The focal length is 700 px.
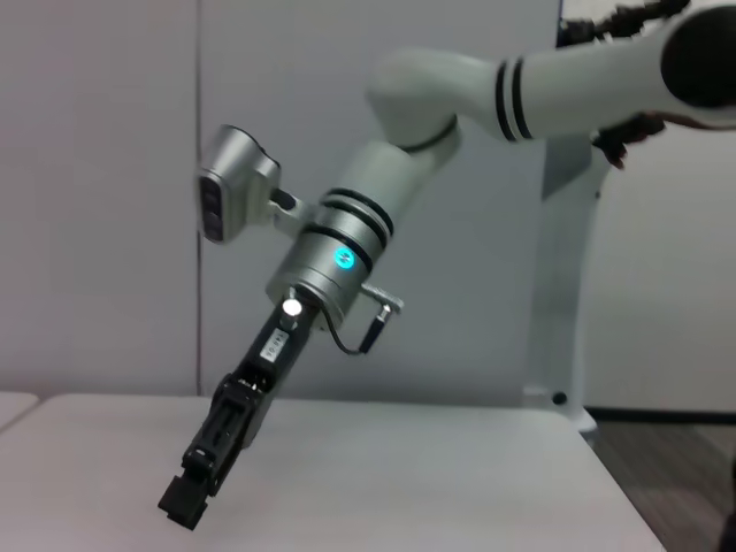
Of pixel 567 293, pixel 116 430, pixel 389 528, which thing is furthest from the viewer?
pixel 567 293

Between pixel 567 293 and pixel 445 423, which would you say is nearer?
pixel 445 423

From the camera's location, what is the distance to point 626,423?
2802 millimetres

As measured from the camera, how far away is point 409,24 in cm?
74.3

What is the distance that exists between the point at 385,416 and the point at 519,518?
0.228 meters

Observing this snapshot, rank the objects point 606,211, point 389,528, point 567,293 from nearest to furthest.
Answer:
1. point 389,528
2. point 567,293
3. point 606,211

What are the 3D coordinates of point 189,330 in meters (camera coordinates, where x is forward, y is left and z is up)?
(0.807, 0.196, -0.059)

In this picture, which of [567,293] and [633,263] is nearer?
[567,293]

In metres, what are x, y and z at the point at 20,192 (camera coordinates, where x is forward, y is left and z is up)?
(0.780, 0.374, 0.096)

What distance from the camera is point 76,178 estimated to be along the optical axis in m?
0.777

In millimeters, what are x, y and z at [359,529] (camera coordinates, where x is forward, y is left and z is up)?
(524, 1, -186)

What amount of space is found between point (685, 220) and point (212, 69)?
2332 millimetres

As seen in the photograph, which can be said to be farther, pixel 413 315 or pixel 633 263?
pixel 633 263

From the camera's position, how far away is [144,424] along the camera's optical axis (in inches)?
28.01

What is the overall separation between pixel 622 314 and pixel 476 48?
7.050ft

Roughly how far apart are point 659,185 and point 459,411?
7.041ft

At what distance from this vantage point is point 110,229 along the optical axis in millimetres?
787

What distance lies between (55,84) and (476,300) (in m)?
0.515

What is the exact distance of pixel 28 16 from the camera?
74.5 centimetres

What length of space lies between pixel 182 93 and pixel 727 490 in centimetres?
222.2

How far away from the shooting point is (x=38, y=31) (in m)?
0.748

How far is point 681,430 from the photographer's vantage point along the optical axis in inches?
108.61

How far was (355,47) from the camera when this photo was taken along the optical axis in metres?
0.748
